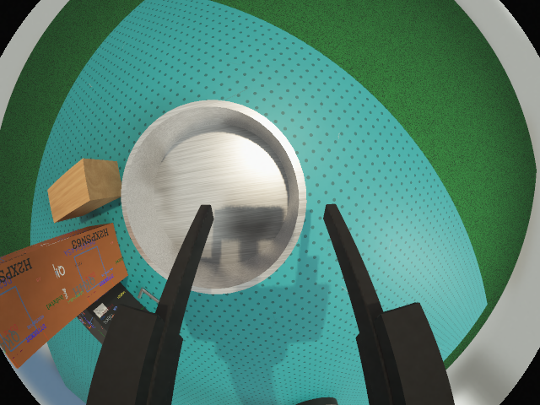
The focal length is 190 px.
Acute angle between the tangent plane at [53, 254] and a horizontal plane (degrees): 90
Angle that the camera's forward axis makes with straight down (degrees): 7
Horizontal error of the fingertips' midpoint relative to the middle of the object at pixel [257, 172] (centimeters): 4.0
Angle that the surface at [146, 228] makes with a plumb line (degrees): 0
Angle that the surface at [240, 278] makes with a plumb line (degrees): 0
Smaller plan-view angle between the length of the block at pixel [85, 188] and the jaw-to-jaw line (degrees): 16
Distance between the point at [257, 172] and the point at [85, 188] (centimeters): 14.2
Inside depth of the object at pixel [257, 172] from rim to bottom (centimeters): 3.9
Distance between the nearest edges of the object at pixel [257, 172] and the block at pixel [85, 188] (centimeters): 3.6
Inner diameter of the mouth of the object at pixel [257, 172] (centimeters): 11.4
